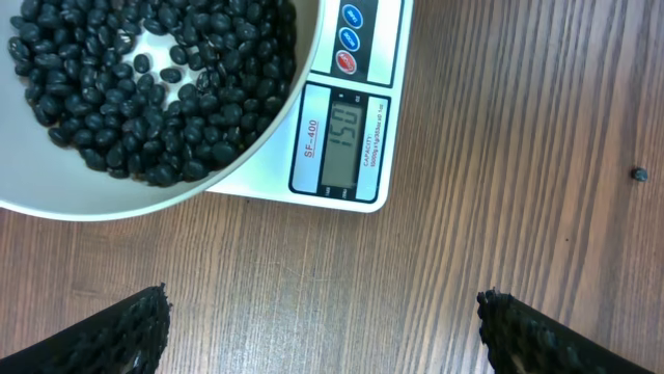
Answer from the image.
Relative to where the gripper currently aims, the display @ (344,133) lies 0.7 cm to the right and 1.2 cm up.
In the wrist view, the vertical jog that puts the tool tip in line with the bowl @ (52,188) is 1.2 cm up.
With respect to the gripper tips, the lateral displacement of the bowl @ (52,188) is 11.5 cm to the left.
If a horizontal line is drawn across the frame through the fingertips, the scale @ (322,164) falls above it.
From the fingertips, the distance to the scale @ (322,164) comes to 11.8 cm.
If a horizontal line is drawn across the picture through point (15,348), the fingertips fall above it.
